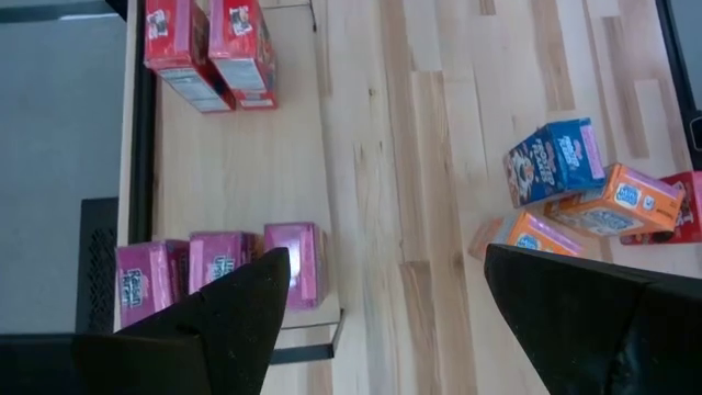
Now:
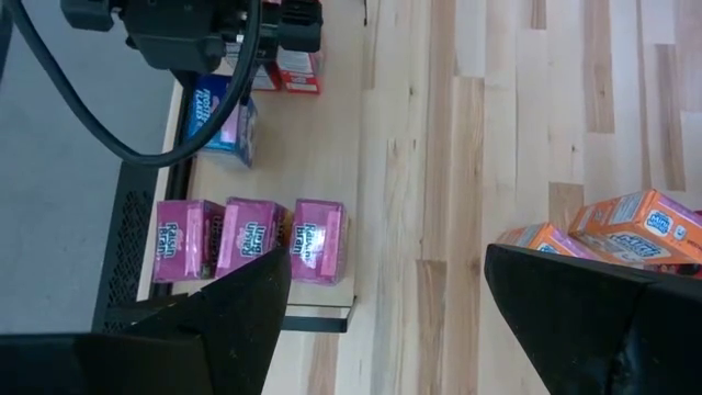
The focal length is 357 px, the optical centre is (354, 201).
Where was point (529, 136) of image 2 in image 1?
[493, 123]
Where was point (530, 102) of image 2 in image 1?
[490, 89]
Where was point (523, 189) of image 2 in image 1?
[495, 176]
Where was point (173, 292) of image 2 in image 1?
hidden
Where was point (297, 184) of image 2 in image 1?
[265, 208]
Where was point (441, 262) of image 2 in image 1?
[424, 262]
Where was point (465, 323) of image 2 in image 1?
[456, 319]
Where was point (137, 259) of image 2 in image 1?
[113, 301]
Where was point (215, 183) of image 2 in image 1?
[178, 218]
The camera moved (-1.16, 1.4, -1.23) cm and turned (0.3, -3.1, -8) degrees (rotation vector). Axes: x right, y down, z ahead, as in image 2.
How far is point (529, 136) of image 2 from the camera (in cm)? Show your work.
Match in image 1: (493, 123)
Lens distortion: small
Corrected for the turn = (493, 123) rotated by (-0.3, 3.1, 8) degrees = (525, 145)
Disparity in y = 145 - 136 = 9 px, too small to triangulate
Depth by eye ≈ 48.9 cm
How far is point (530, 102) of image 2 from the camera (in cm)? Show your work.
Match in image 1: (490, 89)
Lens distortion: small
Corrected for the turn = (490, 89) rotated by (-0.3, 3.1, 8) degrees = (527, 110)
Disparity in y = 110 - 102 = 8 px, too small to triangulate
Depth by eye ≈ 49.7 cm
